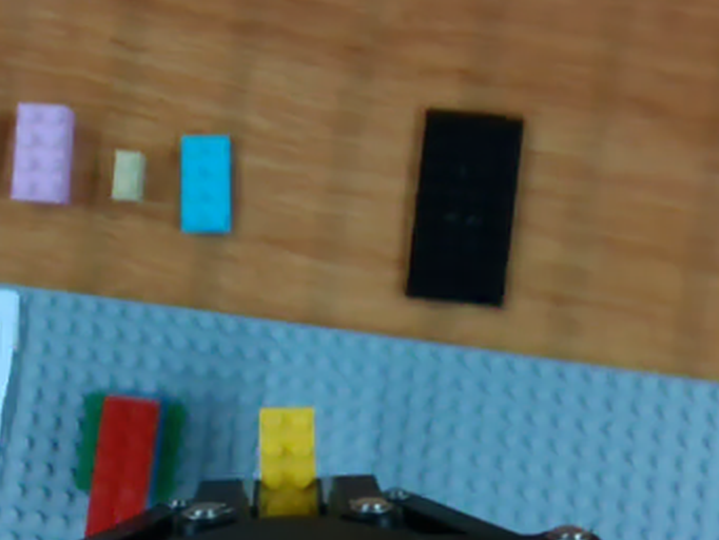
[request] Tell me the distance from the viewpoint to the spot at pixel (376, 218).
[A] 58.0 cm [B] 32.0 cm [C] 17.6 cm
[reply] [B]
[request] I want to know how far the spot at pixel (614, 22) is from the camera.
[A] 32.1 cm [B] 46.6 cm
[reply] [A]
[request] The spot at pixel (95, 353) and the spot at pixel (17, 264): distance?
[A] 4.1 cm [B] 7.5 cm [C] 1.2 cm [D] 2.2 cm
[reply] [A]
